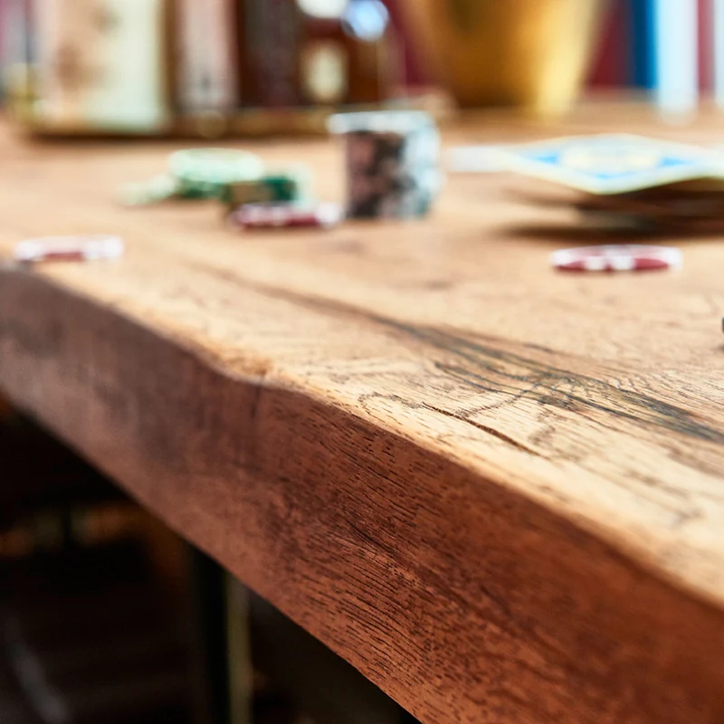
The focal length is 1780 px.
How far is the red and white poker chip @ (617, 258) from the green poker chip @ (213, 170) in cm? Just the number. 27.0
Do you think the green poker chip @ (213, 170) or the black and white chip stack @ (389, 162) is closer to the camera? black and white chip stack
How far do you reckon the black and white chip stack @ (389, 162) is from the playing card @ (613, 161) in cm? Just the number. 8.6
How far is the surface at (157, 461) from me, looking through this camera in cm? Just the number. 48.1
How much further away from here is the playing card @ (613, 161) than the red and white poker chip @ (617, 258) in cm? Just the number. 8.1
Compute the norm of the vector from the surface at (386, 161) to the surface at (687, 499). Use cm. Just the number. 31.4
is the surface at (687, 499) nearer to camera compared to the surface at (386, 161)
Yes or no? Yes
